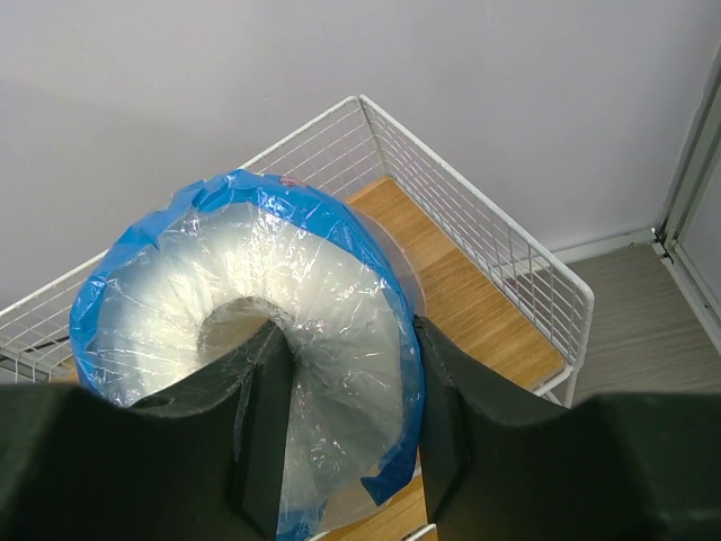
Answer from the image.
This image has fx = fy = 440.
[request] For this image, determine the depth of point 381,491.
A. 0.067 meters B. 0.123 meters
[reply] B
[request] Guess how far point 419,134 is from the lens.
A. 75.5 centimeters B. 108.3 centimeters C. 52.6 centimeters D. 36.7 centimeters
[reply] C
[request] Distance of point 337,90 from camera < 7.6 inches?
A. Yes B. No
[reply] B
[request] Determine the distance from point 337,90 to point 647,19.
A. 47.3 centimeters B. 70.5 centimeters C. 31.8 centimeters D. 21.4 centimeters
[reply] C
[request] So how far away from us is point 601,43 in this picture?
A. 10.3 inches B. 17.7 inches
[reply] B
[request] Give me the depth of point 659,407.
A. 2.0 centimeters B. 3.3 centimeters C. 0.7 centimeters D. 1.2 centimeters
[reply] B
